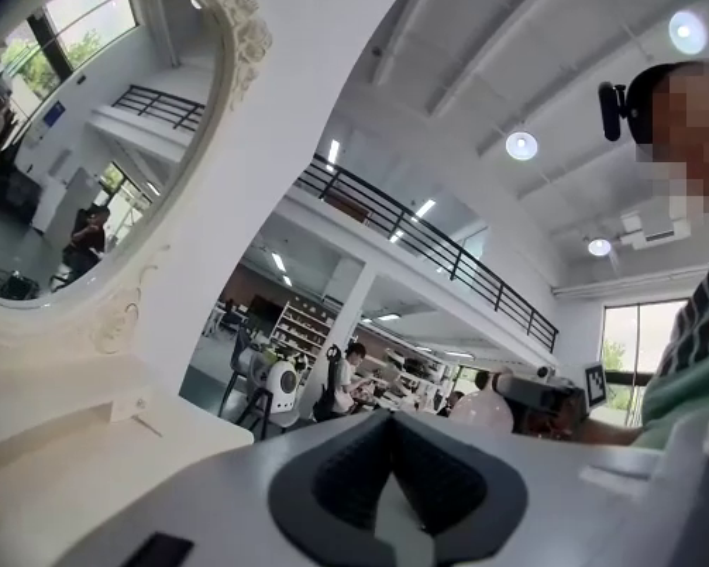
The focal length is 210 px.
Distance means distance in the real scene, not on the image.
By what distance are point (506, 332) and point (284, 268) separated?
214.21 inches

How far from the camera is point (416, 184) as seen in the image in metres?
4.889

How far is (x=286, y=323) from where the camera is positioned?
21.499 feet

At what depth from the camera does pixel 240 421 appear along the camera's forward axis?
134.0cm

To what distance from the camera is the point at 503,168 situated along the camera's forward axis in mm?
3890

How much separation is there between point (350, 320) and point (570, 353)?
5423 millimetres

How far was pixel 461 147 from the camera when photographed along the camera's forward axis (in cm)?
405.6

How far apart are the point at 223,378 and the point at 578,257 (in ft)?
27.900

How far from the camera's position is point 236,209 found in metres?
0.769

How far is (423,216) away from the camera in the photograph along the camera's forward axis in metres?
5.612

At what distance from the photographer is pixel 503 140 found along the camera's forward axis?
3353 mm

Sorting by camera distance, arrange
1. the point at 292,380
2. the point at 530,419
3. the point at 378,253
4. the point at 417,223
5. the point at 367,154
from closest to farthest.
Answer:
the point at 530,419
the point at 292,380
the point at 378,253
the point at 417,223
the point at 367,154

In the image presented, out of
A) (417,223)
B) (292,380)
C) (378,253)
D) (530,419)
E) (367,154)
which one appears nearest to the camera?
(530,419)

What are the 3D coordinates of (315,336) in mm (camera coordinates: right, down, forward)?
(-1261, 1645, 6559)

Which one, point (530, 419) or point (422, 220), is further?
point (422, 220)

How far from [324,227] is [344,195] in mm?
726

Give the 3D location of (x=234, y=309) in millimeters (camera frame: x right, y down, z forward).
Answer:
(-3527, 706, 5915)

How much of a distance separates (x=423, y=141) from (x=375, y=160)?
1.250 metres

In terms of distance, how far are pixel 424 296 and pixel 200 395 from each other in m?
3.379

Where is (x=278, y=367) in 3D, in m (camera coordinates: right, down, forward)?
(-0.607, 0.642, 1.561)

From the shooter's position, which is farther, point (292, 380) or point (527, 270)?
point (527, 270)

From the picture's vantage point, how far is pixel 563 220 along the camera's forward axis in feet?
12.254

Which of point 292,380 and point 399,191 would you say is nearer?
point 292,380
